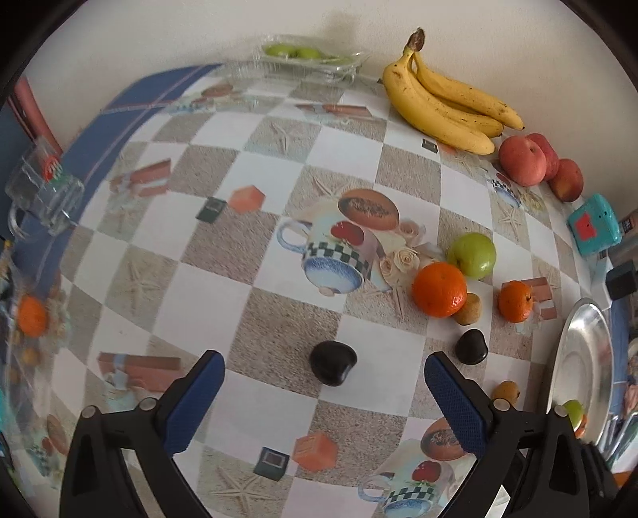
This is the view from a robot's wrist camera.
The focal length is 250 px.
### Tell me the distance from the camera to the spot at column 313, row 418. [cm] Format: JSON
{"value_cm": 14.5}

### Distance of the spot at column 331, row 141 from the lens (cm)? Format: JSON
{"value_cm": 22.1}

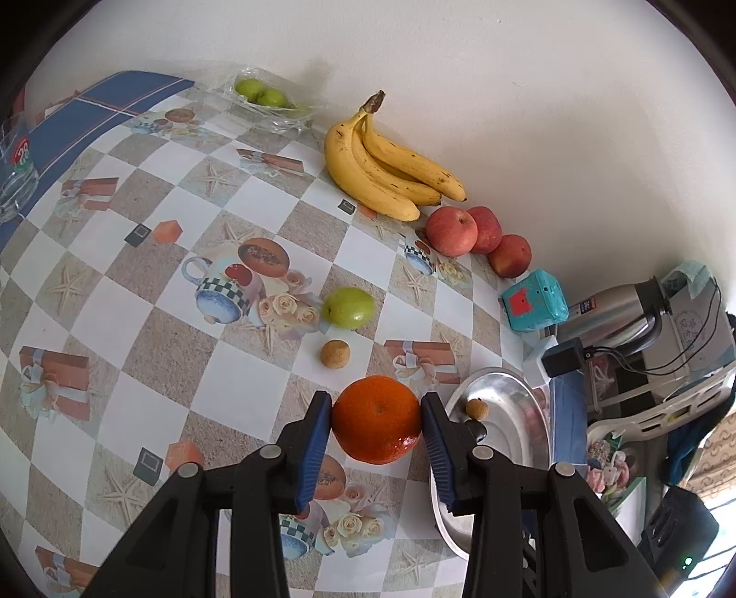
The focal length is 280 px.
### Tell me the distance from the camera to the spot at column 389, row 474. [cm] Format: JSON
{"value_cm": 23.2}

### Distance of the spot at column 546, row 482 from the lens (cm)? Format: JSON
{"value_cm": 6.3}

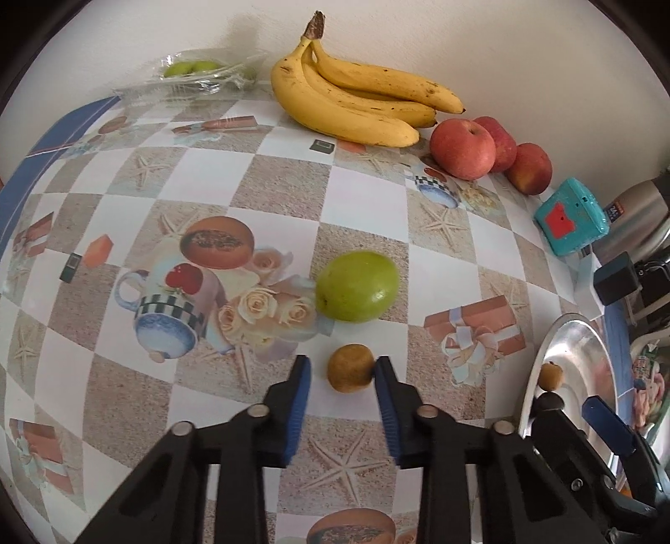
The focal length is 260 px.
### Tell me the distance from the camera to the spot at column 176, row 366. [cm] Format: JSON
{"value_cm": 11.9}

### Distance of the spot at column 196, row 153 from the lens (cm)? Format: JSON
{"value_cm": 17.7}

